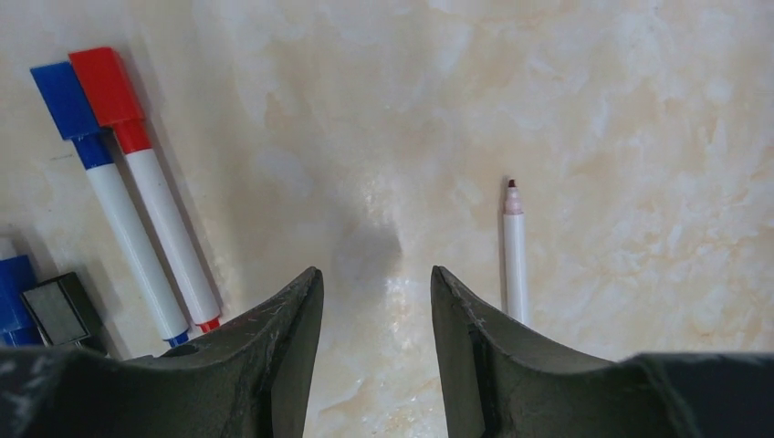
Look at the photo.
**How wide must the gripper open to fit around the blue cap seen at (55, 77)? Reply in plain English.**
The blue cap seen at (55, 77): about 1.2 centimeters.

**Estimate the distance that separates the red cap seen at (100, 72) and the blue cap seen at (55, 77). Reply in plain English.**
Looks like 1.3 centimeters.

